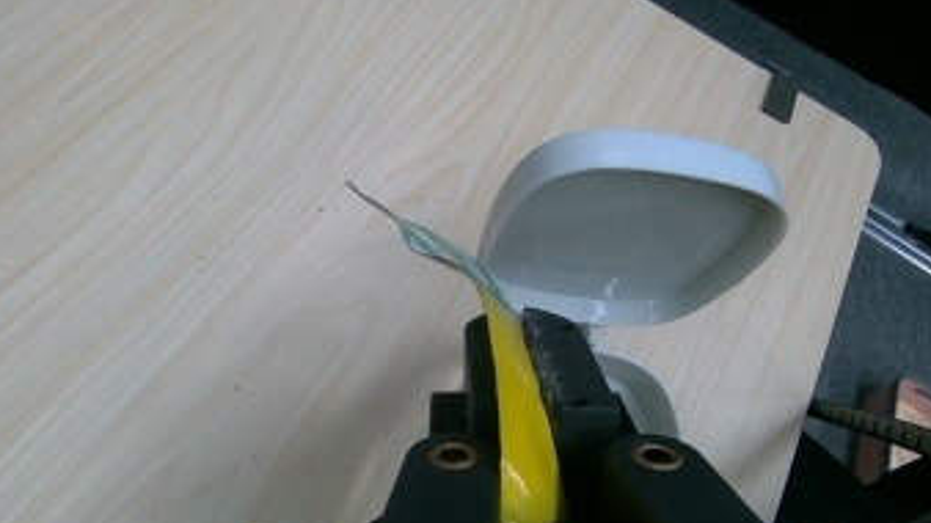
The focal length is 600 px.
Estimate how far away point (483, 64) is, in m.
0.371
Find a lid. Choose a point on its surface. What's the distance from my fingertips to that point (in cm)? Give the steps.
Where the fingertips would meet: pixel (516, 361), depth ≈ 11.4 cm
Lid: pixel (637, 218), depth ≈ 15.8 cm
Forward = object depth - fingertip depth = 15.8 - 11.4 = 4.4 cm
Right of the fingertips ≈ 3.6 cm
Down from the fingertips ≈ -3.5 cm
Straight-line distance = √(forward² + right² + down²) = √(4.4² + 3.6² + (-3.5)²) = 6.7 cm
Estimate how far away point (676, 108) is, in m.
0.390
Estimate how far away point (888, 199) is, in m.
1.244
